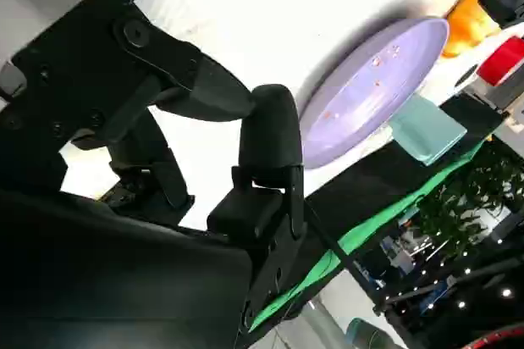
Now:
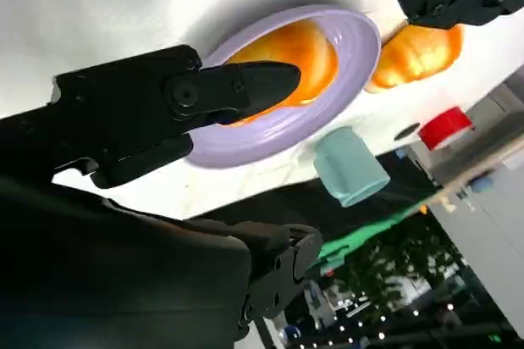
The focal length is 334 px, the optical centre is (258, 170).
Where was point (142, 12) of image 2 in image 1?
[277, 79]
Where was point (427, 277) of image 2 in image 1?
[504, 203]
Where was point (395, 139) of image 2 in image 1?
[456, 85]
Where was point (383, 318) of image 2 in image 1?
[465, 254]
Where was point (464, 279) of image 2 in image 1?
out of view
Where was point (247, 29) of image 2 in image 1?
[348, 62]
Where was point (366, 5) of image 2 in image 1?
[430, 0]
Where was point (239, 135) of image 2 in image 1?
[332, 133]
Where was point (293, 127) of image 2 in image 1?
[373, 113]
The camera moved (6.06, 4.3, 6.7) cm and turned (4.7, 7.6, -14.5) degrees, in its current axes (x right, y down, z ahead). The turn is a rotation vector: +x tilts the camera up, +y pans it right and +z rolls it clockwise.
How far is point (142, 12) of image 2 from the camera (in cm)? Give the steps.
In image 1: (277, 79)
Lens distortion: small
Without the rotation = (277, 79) rotated by (-4.7, -7.6, 14.5) degrees = (251, 110)
Disparity in x = 251 − 142 = 109 px
Pixels from centre = 251 − 258 = -7 px
Depth = (focal length × move right − pixels from centre × move ahead) / disparity = (334 × 6.06 − (-7) × 6.7) / 109 = (2024.04 − (-46.9)) / 109 = 2070.94 / 109 = 19.0 cm
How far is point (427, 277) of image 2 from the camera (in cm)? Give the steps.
In image 1: (504, 203)
Lens distortion: small
Without the rotation = (504, 203) rotated by (-4.7, -7.6, 14.5) degrees = (428, 279)
Disparity in y = 279 − 277 = 2 px, too small to triangulate
Depth ≈ 374.1 cm
